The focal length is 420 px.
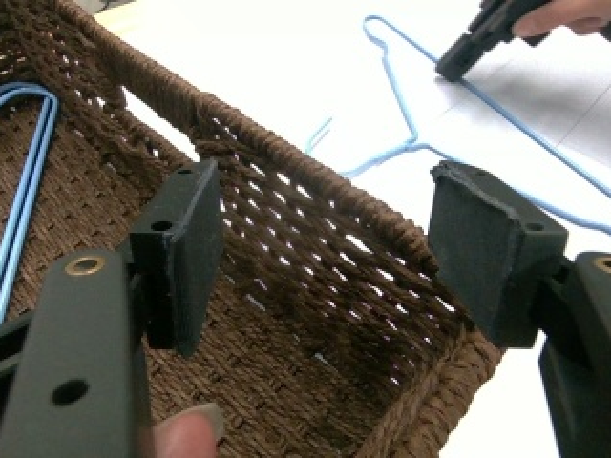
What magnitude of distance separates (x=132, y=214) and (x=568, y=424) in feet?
0.86

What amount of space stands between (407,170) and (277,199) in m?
0.18

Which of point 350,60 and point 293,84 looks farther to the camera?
point 350,60

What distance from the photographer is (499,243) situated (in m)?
0.08

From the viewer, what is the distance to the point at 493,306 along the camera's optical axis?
0.08 metres

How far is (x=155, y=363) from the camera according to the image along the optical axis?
215 millimetres

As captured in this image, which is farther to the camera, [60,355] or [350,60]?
[350,60]

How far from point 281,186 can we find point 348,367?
10.5cm

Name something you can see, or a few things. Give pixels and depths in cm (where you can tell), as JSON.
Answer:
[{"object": "light blue wire hanger", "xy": [506, 115]}, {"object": "brown wicker basket", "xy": [306, 163], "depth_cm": 15.4}]

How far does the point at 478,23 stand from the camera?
1.210 ft

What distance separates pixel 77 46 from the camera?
0.24 meters

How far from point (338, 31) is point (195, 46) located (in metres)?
0.15

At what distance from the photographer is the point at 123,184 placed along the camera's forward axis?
290 millimetres

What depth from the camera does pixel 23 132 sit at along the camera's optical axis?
313 millimetres

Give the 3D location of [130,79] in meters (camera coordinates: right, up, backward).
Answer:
(-0.090, 0.077, -0.212)

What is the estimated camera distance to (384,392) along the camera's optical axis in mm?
198

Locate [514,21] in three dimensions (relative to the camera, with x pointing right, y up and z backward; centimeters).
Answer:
(16.6, 16.5, -33.0)

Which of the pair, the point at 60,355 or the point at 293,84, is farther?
the point at 293,84
